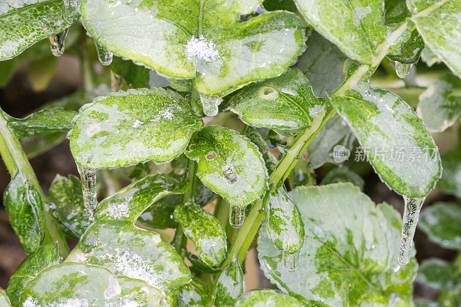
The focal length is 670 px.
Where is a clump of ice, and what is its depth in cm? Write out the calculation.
Position in the image: (201, 49)
Opposite edges: (186, 44), (219, 54)
Apparent size = √((219 - 186)² + (54 - 44)²) = 34 px
Real size ≈ 1.2 cm
Distance = focal length × real size / apparent size = 670 × 1.2 / 34 = 23.6 cm
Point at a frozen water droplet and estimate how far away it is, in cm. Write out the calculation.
Position in the image: (409, 227)
Opposite edges: (403, 265), (414, 198)
Apparent size = √((414 - 403)² + (265 - 198)²) = 68 px
Real size ≈ 2.8 cm
Distance = focal length × real size / apparent size = 670 × 2.8 / 68 = 27.6 cm
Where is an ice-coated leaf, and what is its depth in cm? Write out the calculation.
Position in the image: (132, 128)
Opposite edges: (70, 141), (198, 116)
Apparent size = √((198 - 70)² + (141 - 116)²) = 130 px
Real size ≈ 4.8 cm
Distance = focal length × real size / apparent size = 670 × 4.8 / 130 = 24.7 cm
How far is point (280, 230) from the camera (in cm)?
26.2
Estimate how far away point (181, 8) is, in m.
0.24
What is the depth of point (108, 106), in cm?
25.0
